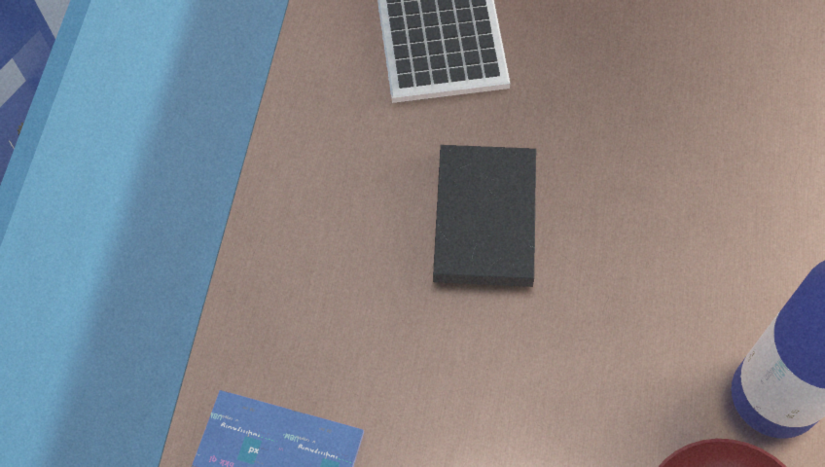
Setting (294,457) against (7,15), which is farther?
(7,15)

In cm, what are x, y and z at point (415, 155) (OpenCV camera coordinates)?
(0.4, -8.4, 121.4)

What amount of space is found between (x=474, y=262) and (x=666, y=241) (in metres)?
0.20

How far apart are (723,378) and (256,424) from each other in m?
0.45

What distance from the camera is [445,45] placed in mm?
1253

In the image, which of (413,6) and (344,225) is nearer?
(344,225)

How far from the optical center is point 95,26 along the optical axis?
1.11 m

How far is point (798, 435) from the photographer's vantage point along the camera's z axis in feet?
3.52

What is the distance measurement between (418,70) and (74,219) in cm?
39.7

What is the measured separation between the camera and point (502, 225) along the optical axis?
45.34 inches

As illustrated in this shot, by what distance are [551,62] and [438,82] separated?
0.13 m

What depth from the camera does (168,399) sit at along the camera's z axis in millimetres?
1557

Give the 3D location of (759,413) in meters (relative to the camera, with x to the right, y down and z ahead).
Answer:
(0.320, 0.167, 1.046)

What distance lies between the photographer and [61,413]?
1.18 meters

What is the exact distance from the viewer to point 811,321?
87.4 centimetres

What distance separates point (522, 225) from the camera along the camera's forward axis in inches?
45.32

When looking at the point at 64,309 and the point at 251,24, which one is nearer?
the point at 64,309

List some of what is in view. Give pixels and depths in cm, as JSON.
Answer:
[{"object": "box", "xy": [485, 216], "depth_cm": 115.6}]
